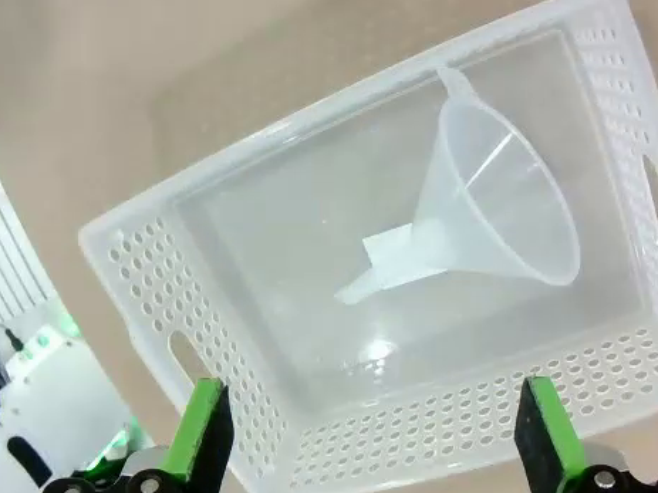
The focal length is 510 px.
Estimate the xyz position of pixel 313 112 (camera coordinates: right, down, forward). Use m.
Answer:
(-0.007, -0.059, 0.221)

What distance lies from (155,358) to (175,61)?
17.9cm

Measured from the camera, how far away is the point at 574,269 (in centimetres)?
29.0

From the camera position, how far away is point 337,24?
268mm

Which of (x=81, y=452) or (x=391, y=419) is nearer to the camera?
(x=391, y=419)

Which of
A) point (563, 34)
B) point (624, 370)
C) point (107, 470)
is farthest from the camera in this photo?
point (107, 470)

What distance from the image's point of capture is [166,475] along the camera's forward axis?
96mm

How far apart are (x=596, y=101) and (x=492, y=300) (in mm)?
137

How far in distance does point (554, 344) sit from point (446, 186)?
0.13m

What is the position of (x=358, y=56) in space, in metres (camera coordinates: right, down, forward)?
(0.016, -0.106, 0.273)

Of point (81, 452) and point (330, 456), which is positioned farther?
point (81, 452)

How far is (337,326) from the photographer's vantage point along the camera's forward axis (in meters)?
0.34

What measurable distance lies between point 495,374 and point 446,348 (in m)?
0.04

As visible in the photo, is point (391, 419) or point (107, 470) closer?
point (391, 419)

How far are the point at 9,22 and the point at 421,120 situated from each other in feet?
1.02

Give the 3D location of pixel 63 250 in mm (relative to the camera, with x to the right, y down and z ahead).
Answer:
(-208, 3, 367)

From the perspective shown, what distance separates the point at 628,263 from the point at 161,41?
322mm

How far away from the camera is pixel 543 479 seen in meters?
0.10

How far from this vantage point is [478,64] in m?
0.26

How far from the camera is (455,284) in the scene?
312 mm

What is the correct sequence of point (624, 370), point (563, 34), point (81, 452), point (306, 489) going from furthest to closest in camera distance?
point (81, 452) > point (306, 489) > point (624, 370) > point (563, 34)

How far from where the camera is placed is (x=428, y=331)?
1.076ft

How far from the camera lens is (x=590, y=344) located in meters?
0.30
